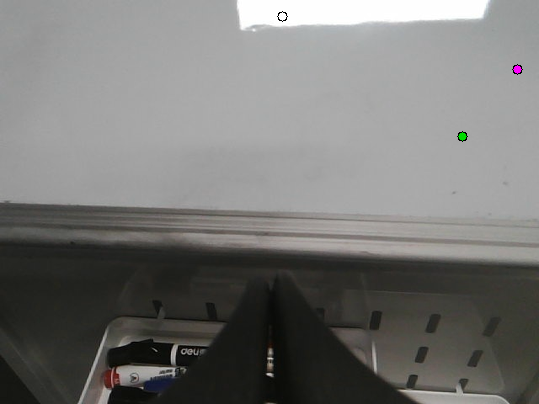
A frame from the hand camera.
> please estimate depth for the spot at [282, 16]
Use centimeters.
~21.1 cm
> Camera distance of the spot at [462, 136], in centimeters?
~20.3 cm
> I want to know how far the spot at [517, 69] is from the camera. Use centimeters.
~20.1 cm
